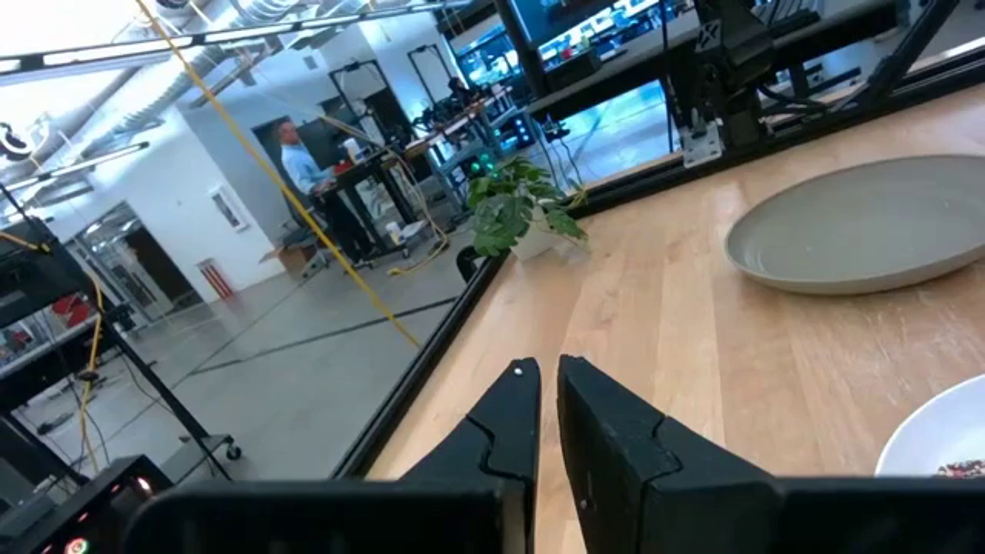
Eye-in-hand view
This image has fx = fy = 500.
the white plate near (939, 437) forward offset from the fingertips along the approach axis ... 92 mm
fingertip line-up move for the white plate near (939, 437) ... right 192 mm; down 89 mm
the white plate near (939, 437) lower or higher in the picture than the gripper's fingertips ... lower
